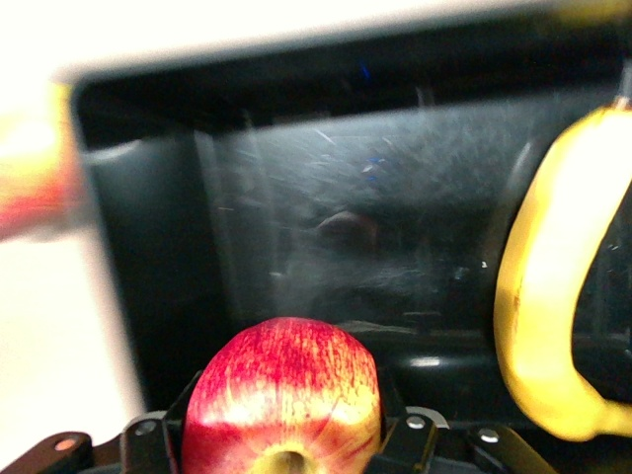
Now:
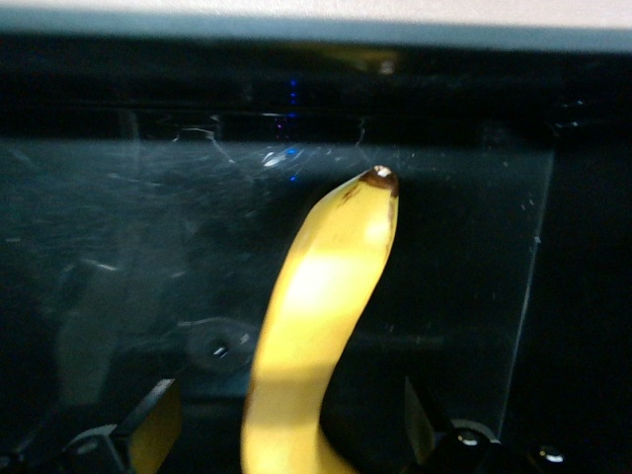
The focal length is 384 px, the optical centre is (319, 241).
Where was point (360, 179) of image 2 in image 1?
[605, 108]
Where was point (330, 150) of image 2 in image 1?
[560, 98]
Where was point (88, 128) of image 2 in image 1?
[372, 107]
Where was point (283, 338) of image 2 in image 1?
[549, 241]
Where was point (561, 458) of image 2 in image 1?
on the gripper
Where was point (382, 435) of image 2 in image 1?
[610, 350]
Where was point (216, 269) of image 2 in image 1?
[464, 206]
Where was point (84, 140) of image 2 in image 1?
[369, 117]
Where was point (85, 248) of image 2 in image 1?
[364, 198]
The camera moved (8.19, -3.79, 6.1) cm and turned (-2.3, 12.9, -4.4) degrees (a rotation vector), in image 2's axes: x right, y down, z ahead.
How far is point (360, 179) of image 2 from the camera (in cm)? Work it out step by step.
In image 1: (605, 108)
Lens distortion: small
Corrected for the turn = (605, 108) rotated by (2.3, -12.9, 4.4) degrees = (499, 125)
Shift in x = 499 - 360 = 139 px
Pixels from centre = 499 - 319 = 180 px
Depth = (focal length × move right - pixels from centre × move ahead) / shift = (384 × 8.19 - 180 × 6.1) / 139 = (3144.96 - 1098) / 139 = 2046.96 / 139 = 14.7 cm
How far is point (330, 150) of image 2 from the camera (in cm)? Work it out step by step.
In image 1: (560, 98)
Lens distortion: small
Corrected for the turn = (560, 98) rotated by (2.3, -12.9, 4.4) degrees = (465, 111)
Shift in x = 465 - 330 = 135 px
Pixels from centre = 465 - 319 = 146 px
Depth = (focal length × move right - pixels from centre × move ahead) / shift = (384 × 8.19 - 146 × 6.1) / 135 = (3144.96 - 890.6) / 135 = 2254.36 / 135 = 16.7 cm
